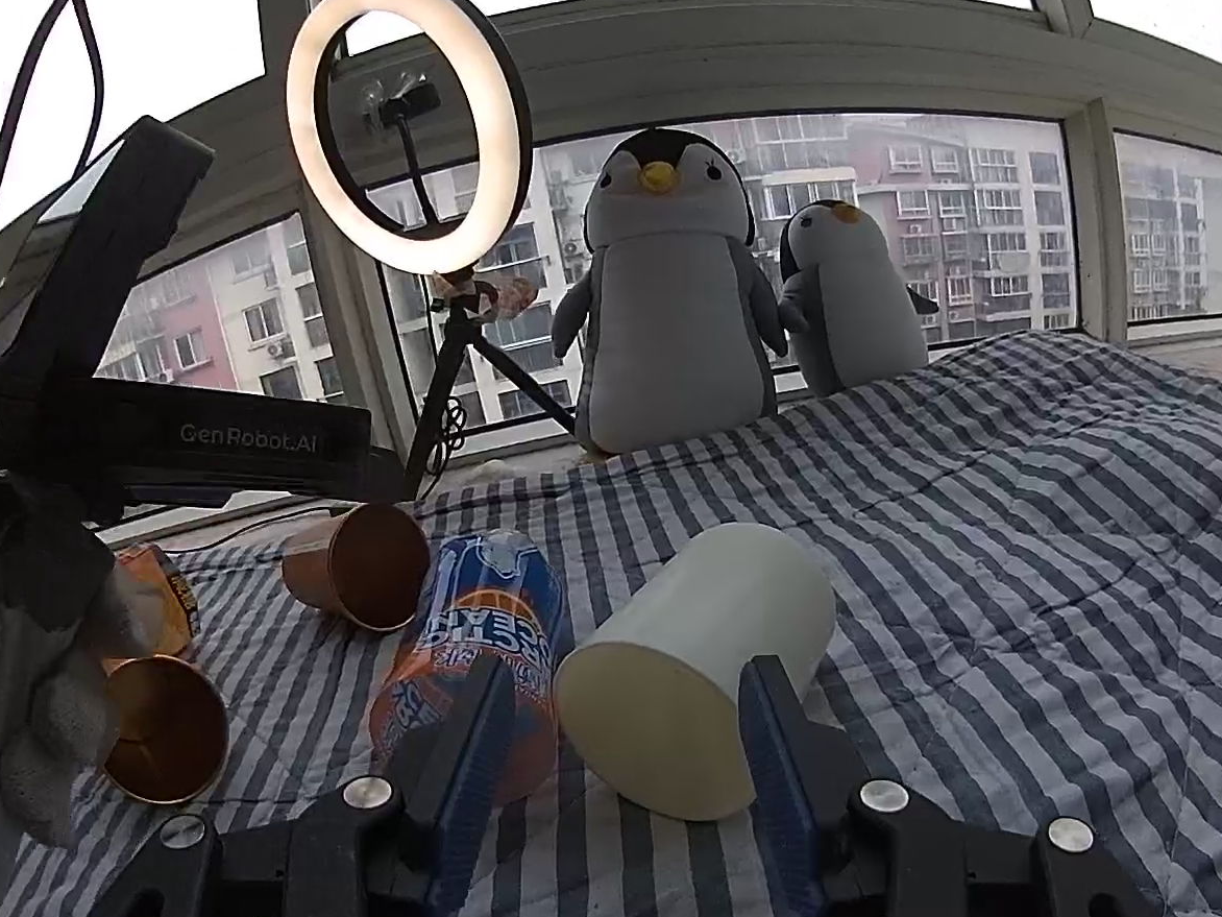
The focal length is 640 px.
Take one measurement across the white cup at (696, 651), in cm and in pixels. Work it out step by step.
Actual size ≈ 10.8 cm
Endpoints: (625, 798), (759, 524)
Size in the image = √((759 - 625)² + (798 - 524)²) = 305 px
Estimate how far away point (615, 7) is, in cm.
49.7
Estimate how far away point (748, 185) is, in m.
0.593
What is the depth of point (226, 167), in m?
0.479
